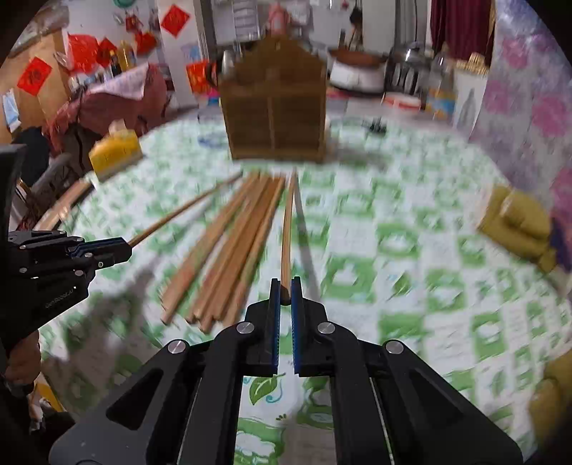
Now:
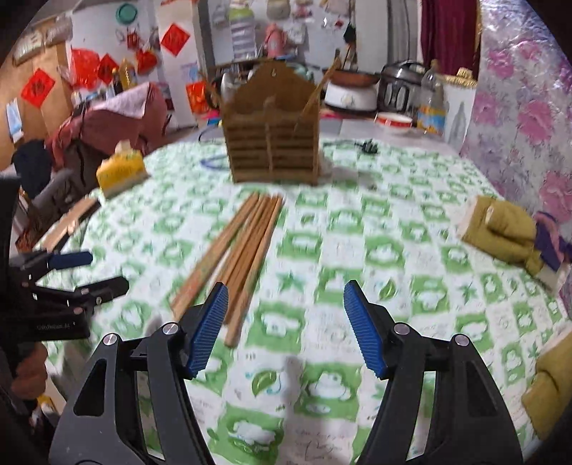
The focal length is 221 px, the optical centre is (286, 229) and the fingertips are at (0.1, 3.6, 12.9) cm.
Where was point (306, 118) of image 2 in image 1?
[312, 93]
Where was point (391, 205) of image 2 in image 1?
[403, 188]
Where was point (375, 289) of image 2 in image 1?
[388, 283]
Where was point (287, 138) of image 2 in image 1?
[291, 113]
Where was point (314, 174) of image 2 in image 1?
[320, 152]
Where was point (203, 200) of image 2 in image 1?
[200, 179]
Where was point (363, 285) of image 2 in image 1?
[375, 278]
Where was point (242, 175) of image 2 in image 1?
[242, 152]
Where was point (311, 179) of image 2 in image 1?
[316, 157]
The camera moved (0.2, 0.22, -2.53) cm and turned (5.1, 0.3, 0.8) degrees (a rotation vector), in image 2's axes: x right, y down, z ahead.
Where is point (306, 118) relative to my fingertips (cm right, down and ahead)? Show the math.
In image 1: (312, 93)
Lens distortion: too large to triangulate
Estimated depth ≈ 27.7 cm
Right of the camera ≈ 2.8 cm
Down from the camera ≈ -15.2 cm
From the fingertips = (right, down, depth) − fingertips = (2.8, -15.2, 27.7) − (0.1, 3.6, 12.9) = (2.7, -18.8, 14.8) cm
If I closed now, would that point be between the fingertips? no
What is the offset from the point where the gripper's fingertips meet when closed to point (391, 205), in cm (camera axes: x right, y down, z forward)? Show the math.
In image 1: (403, 188)
Lens distortion: too large to triangulate
Estimated depth ≈ 28.6 cm
Right of the camera ≈ 14.9 cm
Down from the camera ≈ -3.4 cm
From the fingertips = (right, down, depth) − fingertips = (14.9, -3.4, 28.6) − (0.1, 3.6, 12.9) = (14.8, -7.0, 15.7) cm
If I closed now, would that point be between the fingertips? no
